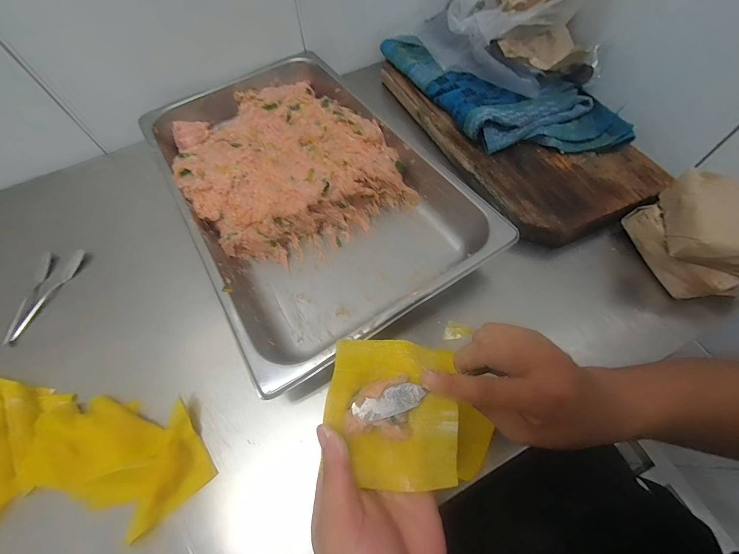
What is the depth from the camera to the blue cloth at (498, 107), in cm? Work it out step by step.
Edges: (385, 58), (633, 126)
Real size across the line of sight: about 41.3 cm
Size in pixels = sqrt((633 - 385)^2 + (126 - 58)^2) = 257 px
Focal length: about 310 px
Distance from the camera = focal length * real size / size in pixels = 310 * 41.3 / 257 = 49.8 cm
